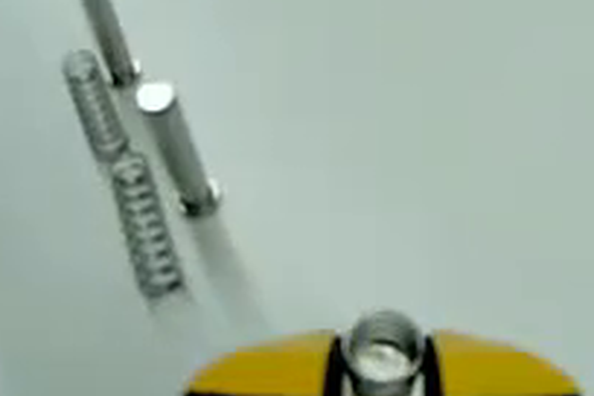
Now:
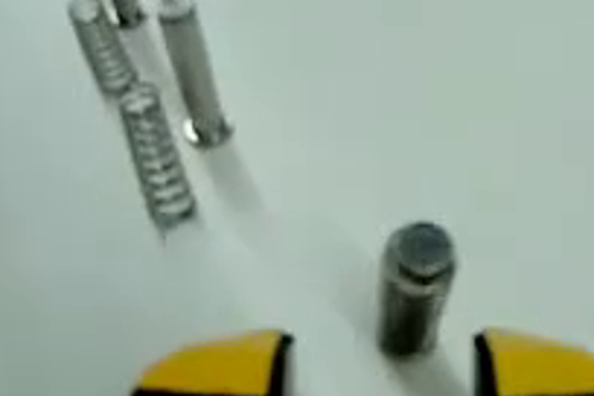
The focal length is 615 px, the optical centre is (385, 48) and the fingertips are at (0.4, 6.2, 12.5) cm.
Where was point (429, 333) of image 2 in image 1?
out of view
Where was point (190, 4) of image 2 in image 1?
[172, 95]
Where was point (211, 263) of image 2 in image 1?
[198, 334]
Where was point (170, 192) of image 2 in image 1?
[159, 263]
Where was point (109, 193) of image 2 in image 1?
[101, 259]
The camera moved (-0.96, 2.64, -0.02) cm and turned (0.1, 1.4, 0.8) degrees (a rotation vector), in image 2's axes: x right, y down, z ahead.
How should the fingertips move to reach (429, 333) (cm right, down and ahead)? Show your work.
Match in image 1: out of view, so can't triangulate
Depth ≈ 14.0 cm
Right of the camera ≈ 1.1 cm
Down from the camera ≈ 7.0 cm
Offset = (right, down, depth) − fingertips = (1.1, 7.0, 14.0) − (0.4, 6.2, 12.5) = (0.7, 0.8, 1.5) cm
Would closing now pinch that exact spot? maybe
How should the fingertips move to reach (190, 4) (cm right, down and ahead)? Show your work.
Match in image 1: (172, 95)
Lens distortion: small
Without the rotation = (172, 95) rotated by (-0.1, -1.4, -0.8) degrees = (156, 100)
Parallax in y = 100 − 4 = 96 px
Pixels from centre = 100 − 48 = 52 px
Depth = (focal length × move down − pixels from centre × move ahead) ÷ parallax = (615 × 2.64 − 52 × (-0.02)) ÷ 96 = (1623.6 − (-1.04)) ÷ 96 = 1624.64 ÷ 96 = 16.9 cm
Right of the camera ≈ -5.6 cm
Down from the camera ≈ -1.3 cm
Offset = (right, down, depth) − fingertips = (-5.6, -1.3, 16.9) − (0.4, 6.2, 12.5) = (-6.0, -7.5, 4.4) cm
Would closing now pinch that exact spot? no
